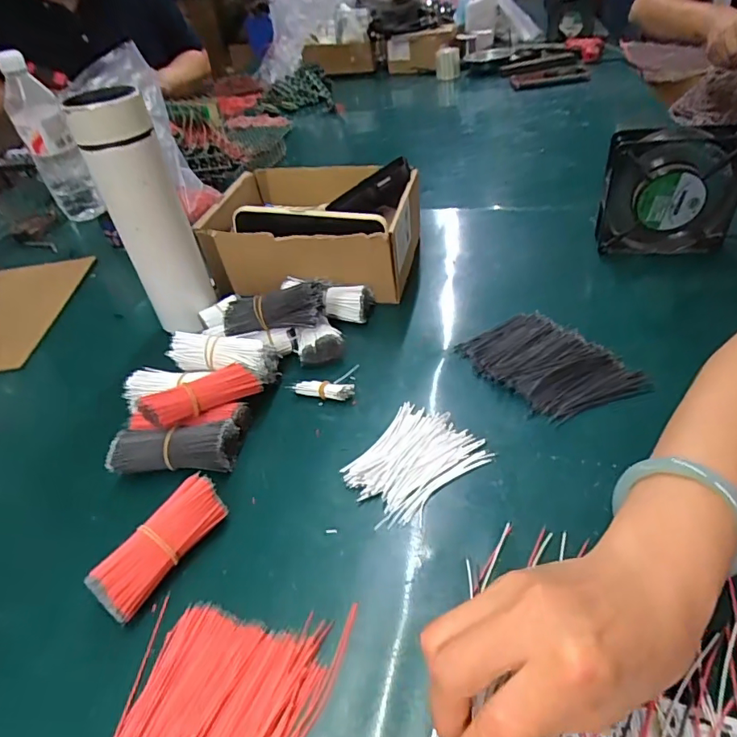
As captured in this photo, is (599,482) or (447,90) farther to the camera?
(447,90)

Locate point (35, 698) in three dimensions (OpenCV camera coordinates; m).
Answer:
(-0.184, 0.182, 0.279)

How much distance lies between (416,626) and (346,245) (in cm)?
33.0

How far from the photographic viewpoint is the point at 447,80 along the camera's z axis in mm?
1326

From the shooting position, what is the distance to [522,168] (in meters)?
0.786

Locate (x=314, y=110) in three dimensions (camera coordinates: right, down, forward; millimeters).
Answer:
(-124, -588, 1152)

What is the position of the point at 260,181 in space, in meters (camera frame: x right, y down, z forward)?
(-0.132, -0.229, 0.616)

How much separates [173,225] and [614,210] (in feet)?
1.443

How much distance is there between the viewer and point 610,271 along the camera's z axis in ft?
1.807

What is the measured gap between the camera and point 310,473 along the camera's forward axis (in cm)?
38.1

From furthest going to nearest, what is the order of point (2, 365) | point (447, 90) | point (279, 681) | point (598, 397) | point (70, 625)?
point (447, 90), point (2, 365), point (598, 397), point (70, 625), point (279, 681)

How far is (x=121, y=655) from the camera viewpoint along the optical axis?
0.291 metres

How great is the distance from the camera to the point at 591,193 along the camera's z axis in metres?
0.667

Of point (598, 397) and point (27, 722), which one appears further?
point (598, 397)

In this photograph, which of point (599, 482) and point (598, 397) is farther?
point (598, 397)

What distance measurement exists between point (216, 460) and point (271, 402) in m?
0.081

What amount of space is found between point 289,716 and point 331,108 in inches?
44.46

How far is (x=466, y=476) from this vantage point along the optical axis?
1.189ft

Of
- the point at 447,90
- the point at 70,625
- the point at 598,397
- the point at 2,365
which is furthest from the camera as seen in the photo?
the point at 447,90

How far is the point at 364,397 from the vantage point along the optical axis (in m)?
0.430

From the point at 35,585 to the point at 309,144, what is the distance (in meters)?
1.050

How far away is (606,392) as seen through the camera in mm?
402

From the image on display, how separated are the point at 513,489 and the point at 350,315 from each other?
23.7cm
